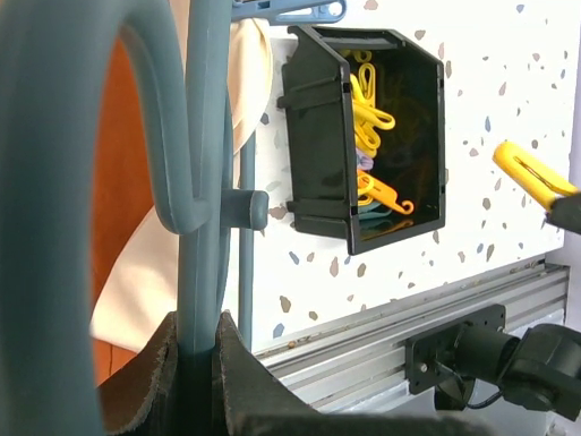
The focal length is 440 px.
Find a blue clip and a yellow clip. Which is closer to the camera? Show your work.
Blue clip: at (271, 0), depth ≈ 17.2 cm
Yellow clip: at (532, 176), depth ≈ 25.4 cm
Comparison: 17.2 < 25.4
Closer: blue clip
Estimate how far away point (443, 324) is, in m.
0.537
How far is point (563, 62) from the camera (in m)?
0.622
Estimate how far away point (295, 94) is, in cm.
35.9
